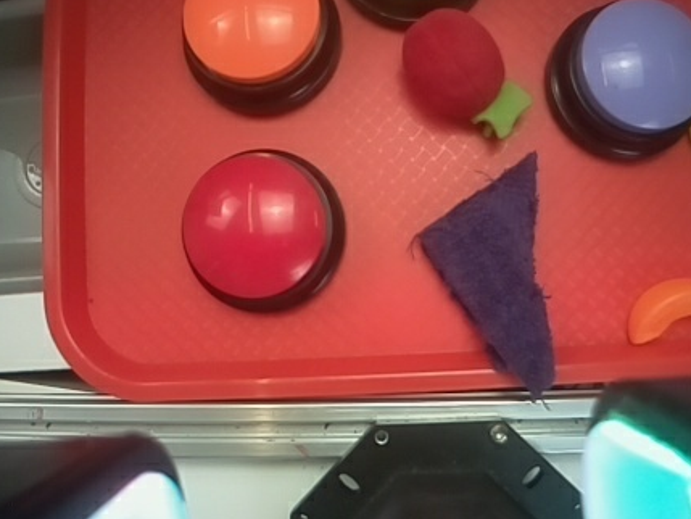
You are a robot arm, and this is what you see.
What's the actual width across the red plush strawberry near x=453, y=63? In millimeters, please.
45 millimeters
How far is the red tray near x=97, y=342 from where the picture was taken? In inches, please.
11.3 inches
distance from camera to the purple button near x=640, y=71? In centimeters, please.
26.2 centimeters
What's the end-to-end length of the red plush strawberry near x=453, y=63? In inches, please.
2.8 inches
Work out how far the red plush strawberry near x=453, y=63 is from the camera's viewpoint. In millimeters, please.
258 millimeters
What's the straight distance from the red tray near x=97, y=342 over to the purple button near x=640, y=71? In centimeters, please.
32.0 centimeters
